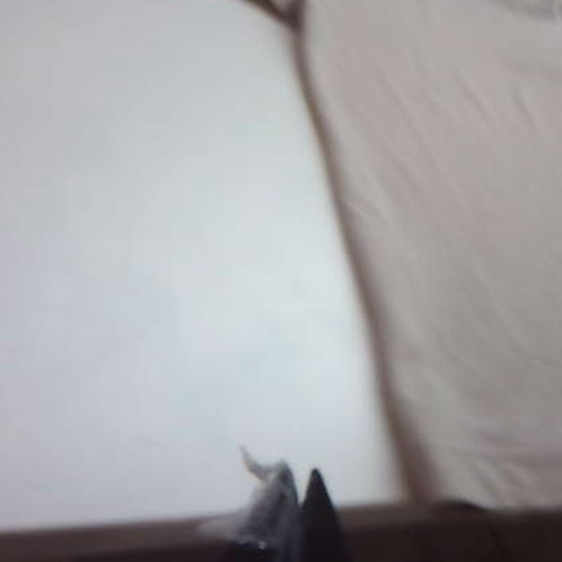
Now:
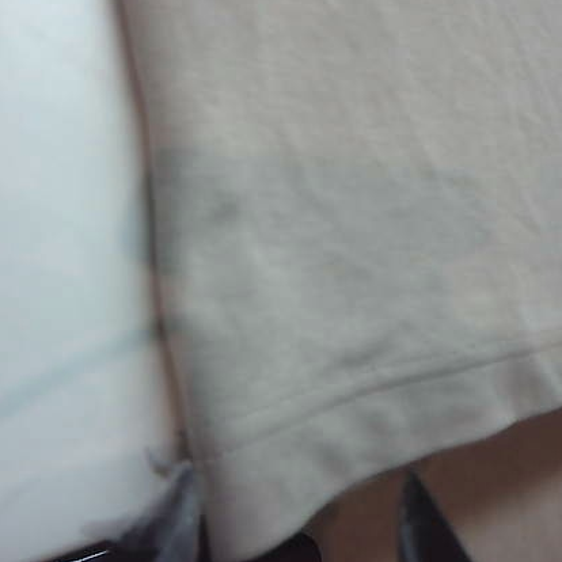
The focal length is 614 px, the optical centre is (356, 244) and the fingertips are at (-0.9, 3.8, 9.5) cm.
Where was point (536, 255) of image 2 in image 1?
out of view
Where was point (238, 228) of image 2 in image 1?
[422, 366]
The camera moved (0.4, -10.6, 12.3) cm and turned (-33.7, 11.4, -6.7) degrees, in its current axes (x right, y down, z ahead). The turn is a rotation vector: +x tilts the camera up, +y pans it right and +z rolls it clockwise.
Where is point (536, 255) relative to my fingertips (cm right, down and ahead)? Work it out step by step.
Match in image 1: out of view, so can't triangulate
Depth ≈ 20.5 cm
Right of the camera = (x - centre x) × depth / focal length = (536 - 356) × 20.5 / 614 = 6.0 cm
Down from the camera = (y - centre y) × depth / focal length = (255 - 244) × 20.5 / 614 = 0.4 cm
From the fingertips = (right, down, depth) - fingertips = (6.0, 0.4, 20.5) - (-0.9, 3.8, 9.5) = (6.9, -3.4, 11.0) cm
Between the fingers? no
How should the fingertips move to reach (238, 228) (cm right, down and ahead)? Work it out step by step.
Match in image 1: (422, 366)
Lens distortion: small
Without the rotation = (422, 366) rotated by (33.7, -11.4, 6.7) degrees = (303, -10)
Disparity in y = -10 - 228 = -238 px
Pixels from centre = -10 - 244 = -254 px
Depth = (focal length × move down - pixels from centre × move ahead) / disparity = (614 × (-10.6) - (-254) × 12.3) / (-238) = (-6508.4 - (-3124.2)) / (-238) = -3384.2 / (-238) = 14.2 cm
Right of the camera = (x - centre x) × depth / focal length = (238 - 356) × 14.2 / 614 = -2.7 cm
Down from the camera = (y - centre y) × depth / focal length = (228 - 244) × 14.2 / 614 = -0.4 cm
From the fingertips = (right, down, depth) - fingertips = (-2.7, -0.4, 14.2) - (-0.9, 3.8, 9.5) = (-1.8, -4.2, 4.7) cm
Between the fingers? no
